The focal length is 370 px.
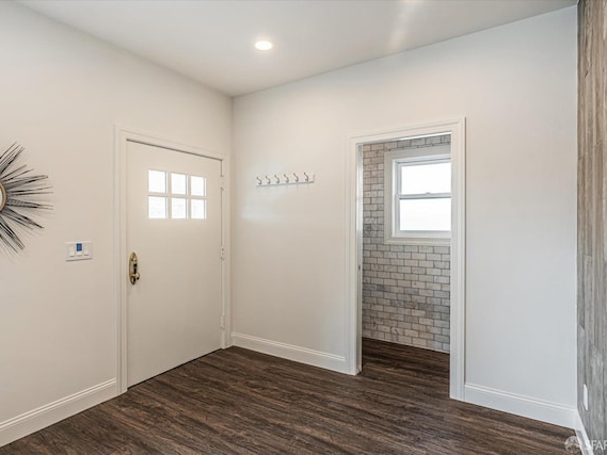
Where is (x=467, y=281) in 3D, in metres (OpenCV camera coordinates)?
(1.26, 0.42, 2.84)

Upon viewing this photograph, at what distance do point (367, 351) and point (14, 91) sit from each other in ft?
12.6

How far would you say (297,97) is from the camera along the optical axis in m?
3.69

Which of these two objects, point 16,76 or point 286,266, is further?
point 286,266

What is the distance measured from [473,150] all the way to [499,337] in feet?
4.61

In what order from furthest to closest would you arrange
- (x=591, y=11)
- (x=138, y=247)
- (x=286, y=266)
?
(x=286, y=266) > (x=138, y=247) > (x=591, y=11)

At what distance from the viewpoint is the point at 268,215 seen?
389 cm

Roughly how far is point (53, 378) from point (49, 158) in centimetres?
155

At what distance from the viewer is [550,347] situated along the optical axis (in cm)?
256

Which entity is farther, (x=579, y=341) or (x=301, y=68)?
(x=301, y=68)

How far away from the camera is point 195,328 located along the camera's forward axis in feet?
12.2

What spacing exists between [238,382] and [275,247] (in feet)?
4.41

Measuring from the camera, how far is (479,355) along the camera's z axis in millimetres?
2816

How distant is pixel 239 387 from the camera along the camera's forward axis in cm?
310

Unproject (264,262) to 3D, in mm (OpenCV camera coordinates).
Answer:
(-427, 378, 3937)

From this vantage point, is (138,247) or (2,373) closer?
(2,373)

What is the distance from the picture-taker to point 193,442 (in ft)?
7.61

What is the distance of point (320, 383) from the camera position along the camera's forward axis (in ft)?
10.5

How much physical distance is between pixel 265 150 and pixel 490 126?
2.14 meters

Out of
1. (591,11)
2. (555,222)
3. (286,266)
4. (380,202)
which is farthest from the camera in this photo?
(380,202)

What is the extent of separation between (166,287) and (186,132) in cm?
150

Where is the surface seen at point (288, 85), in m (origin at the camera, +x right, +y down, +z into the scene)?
(-0.16, -1.45, 3.75)

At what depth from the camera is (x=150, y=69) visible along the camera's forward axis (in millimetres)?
3218
